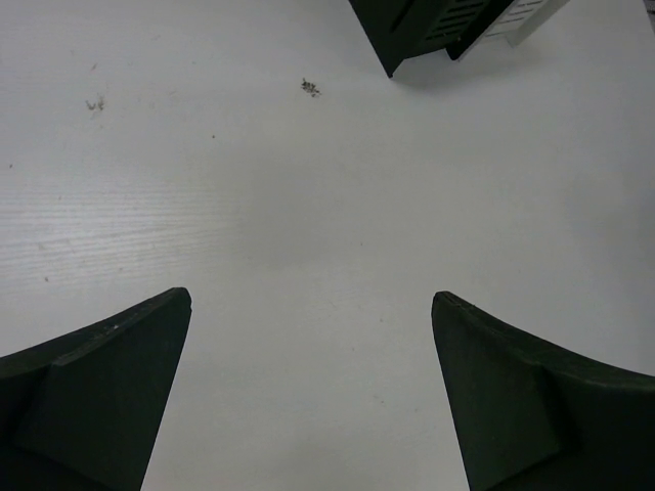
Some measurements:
The point at (139, 436) sits 11.1 cm from the camera.
The point at (331, 396) sits 34.8 cm from the camera.
The point at (45, 475) sits 7.7 cm from the camera.
The point at (146, 64) sits 35.9 cm from the camera.
The point at (471, 197) sits 44.4 cm from the camera.
The point at (225, 213) sits 35.3 cm from the camera.
The distance between the lens and the point at (267, 367) is 33.6 cm.
distance from the point at (45, 475) to the point at (267, 367) is roughly 26.5 cm
